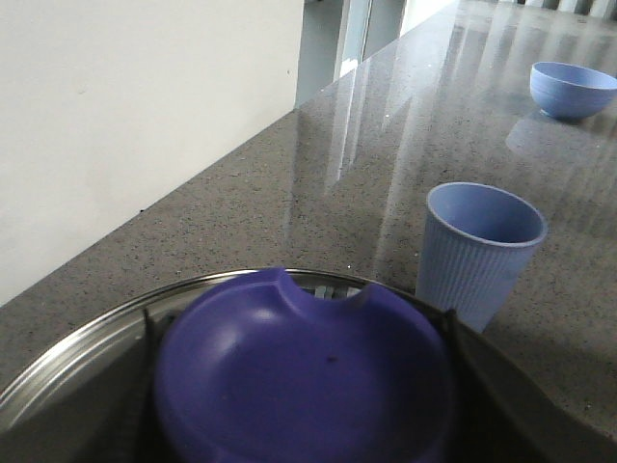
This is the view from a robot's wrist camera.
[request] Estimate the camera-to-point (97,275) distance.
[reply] ~38.7 cm
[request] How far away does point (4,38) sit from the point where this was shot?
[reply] ~29.6 cm
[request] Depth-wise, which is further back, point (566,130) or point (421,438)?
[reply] point (566,130)
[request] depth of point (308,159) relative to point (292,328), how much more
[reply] ~50.8 cm
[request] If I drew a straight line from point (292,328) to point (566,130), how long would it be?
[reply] ~83.8 cm
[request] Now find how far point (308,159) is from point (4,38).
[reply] ~36.8 cm
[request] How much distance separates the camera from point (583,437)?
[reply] ~6.7 cm
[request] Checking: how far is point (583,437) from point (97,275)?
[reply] ~38.2 cm
